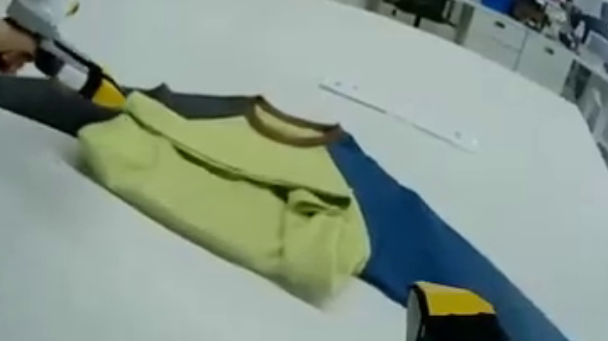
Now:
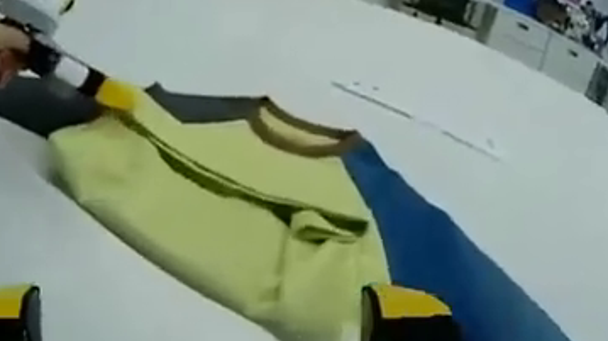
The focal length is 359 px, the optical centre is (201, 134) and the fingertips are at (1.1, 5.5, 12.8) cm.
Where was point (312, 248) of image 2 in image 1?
[306, 219]
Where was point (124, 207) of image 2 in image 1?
[147, 190]
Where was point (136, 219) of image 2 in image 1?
[158, 199]
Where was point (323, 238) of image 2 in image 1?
[314, 211]
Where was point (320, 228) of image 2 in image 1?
[312, 203]
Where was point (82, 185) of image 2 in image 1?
[110, 173]
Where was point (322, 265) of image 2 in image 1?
[315, 232]
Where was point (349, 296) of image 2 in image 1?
[338, 254]
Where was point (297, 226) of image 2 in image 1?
[292, 202]
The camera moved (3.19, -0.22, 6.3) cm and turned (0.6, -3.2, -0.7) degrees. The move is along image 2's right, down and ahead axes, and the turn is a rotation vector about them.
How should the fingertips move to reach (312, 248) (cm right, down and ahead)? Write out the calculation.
Same point in image 1: (306, 219)
Lens distortion: too large to triangulate
Estimated depth ≈ 26.5 cm
Right of the camera ≈ 8.8 cm
Down from the camera ≈ 9.0 cm
Offset = (right, down, depth) − fingertips = (8.8, 9.0, 26.5) − (1.1, 5.5, 12.8) = (7.7, 3.5, 13.7) cm
Would the fingertips close on that exact spot? no
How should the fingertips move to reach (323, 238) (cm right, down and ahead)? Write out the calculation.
Same point in image 1: (314, 211)
Lens distortion: too large to triangulate
Estimated depth ≈ 26.9 cm
Right of the camera ≈ 9.9 cm
Down from the camera ≈ 8.3 cm
Offset = (right, down, depth) − fingertips = (9.9, 8.3, 26.9) − (1.1, 5.5, 12.8) = (8.8, 2.8, 14.1) cm
Would the fingertips close on that exact spot? no
